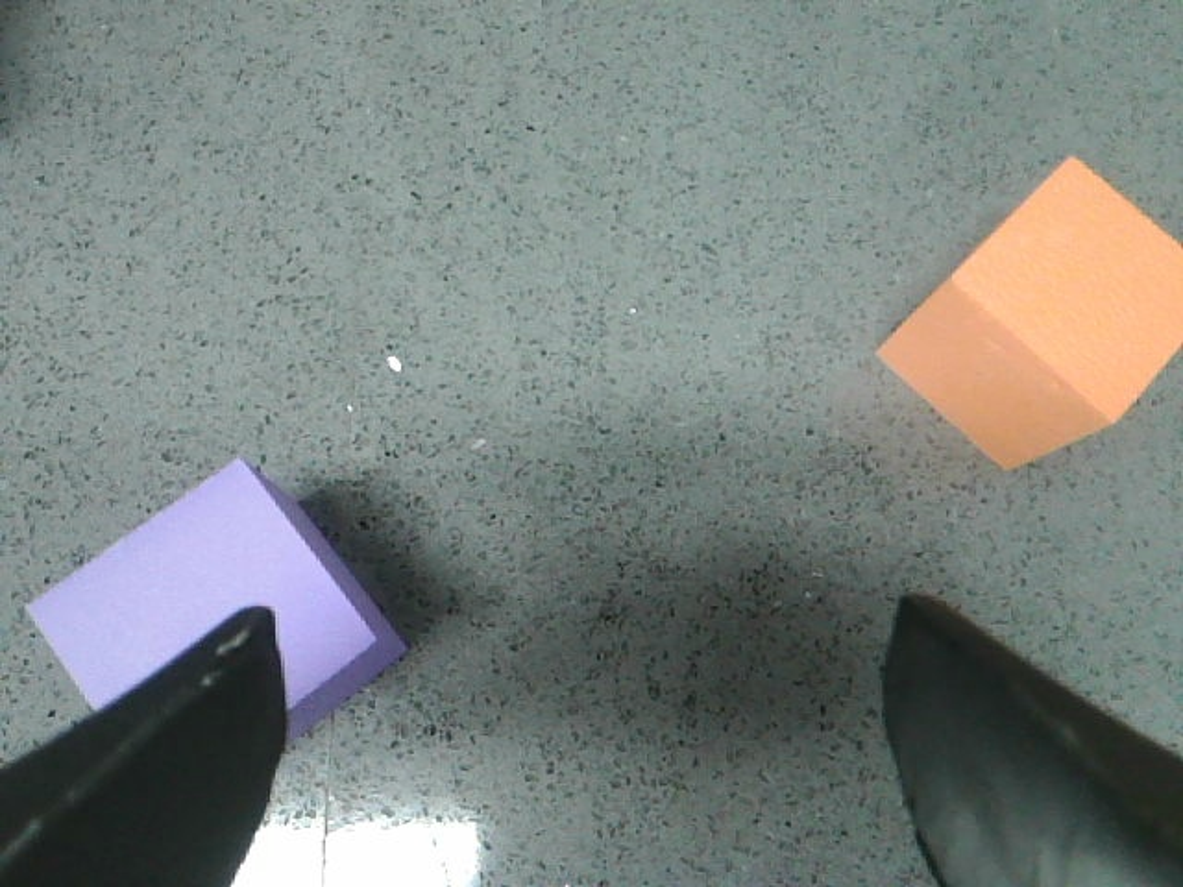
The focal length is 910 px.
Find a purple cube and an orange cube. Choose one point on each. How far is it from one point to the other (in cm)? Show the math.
Purple cube: pixel (231, 546), depth: about 22.9 cm
Orange cube: pixel (1054, 328), depth: about 26.0 cm
Difference in the image plane: about 22.9 cm
Depth difference = 26.0 - 22.9 = 3.1 cm
Distance = sqrt(difference in the image plane^2 + depth difference^2) = sqrt(22.9^2 + 3.1^2) = 23.1 cm
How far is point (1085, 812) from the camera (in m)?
0.076
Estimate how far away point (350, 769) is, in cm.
27.2
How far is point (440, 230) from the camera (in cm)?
32.2
